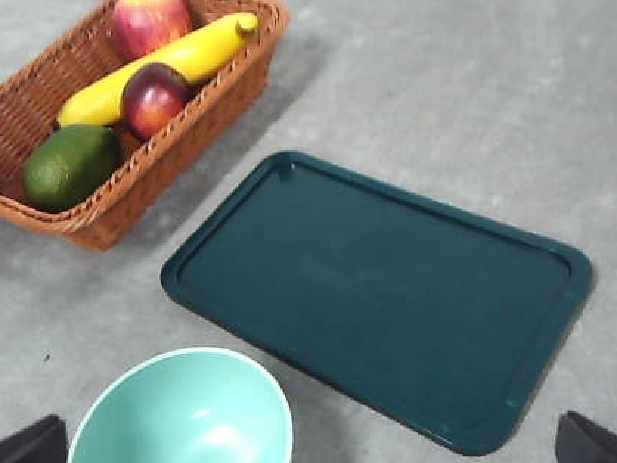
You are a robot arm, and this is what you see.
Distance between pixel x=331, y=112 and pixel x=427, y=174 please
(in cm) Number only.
11.5
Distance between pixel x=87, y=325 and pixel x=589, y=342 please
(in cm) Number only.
33.4
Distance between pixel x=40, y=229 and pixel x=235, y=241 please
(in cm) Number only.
13.5
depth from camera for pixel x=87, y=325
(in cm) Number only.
47.1
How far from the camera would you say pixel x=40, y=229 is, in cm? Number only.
46.4
